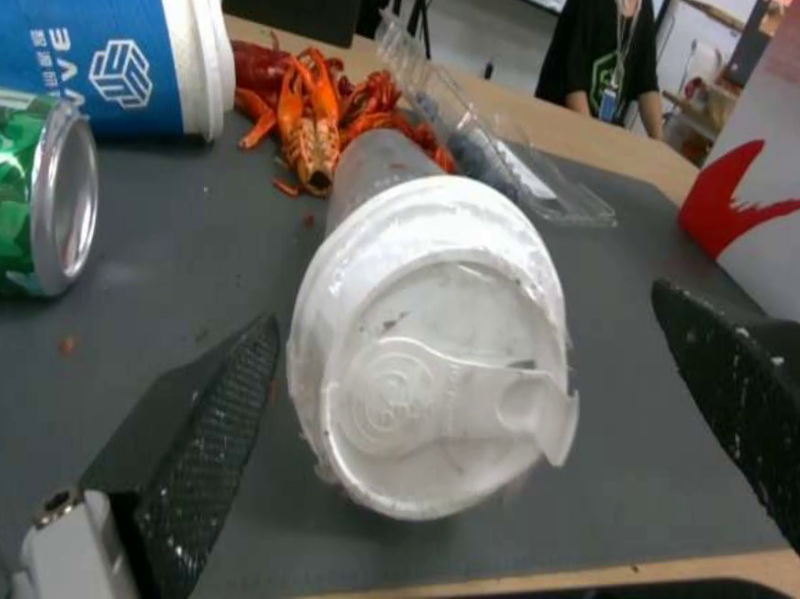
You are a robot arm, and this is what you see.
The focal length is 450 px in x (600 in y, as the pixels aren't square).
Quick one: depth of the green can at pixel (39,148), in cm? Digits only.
14.3

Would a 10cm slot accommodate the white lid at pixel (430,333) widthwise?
yes

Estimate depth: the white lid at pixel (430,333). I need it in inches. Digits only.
4.7

